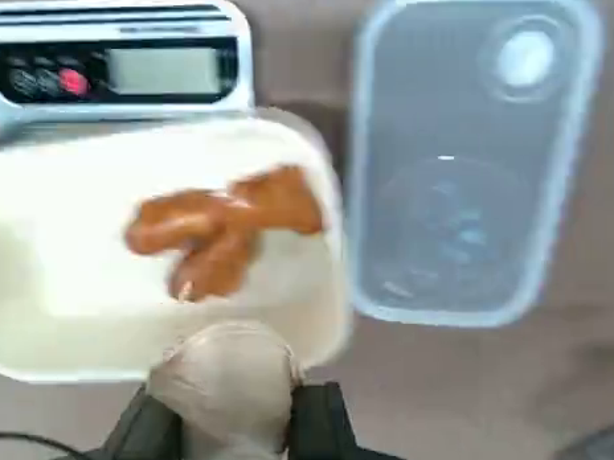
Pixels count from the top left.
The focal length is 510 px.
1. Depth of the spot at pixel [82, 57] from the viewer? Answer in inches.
Depth: 10.1 in.
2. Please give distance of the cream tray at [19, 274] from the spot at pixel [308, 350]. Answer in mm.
174 mm or so.
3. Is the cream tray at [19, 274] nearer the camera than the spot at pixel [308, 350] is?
nope
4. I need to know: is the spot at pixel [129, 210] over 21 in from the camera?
nope
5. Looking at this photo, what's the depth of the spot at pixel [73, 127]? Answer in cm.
Looks like 26.9 cm.
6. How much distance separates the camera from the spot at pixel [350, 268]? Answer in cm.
I'd estimate 31.6 cm.
